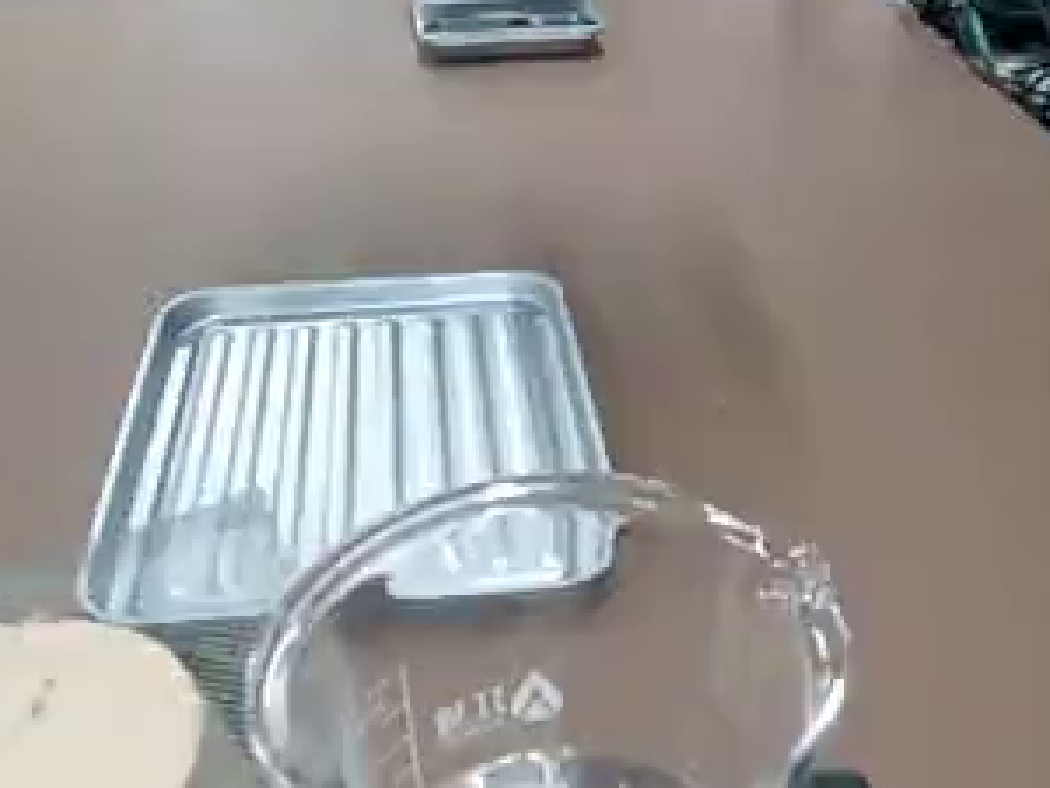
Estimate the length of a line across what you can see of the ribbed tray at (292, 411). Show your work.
Actual size: about 19.8 cm
Opposite edges: (112, 463), (597, 421)
Size in pixels = sqrt((597 - 112)^2 + (463 - 421)^2) = 487 px
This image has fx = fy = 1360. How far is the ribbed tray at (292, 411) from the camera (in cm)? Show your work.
Depth = focal length * actual size / size in pixels = 1360 * 19.8 / 487 = 55.3 cm
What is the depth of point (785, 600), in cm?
15.5
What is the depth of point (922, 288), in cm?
71.7
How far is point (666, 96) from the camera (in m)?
0.99
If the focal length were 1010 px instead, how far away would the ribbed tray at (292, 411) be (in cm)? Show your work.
Depth = focal length * actual size / size in pixels = 1010 * 19.8 / 487 = 41.1 cm
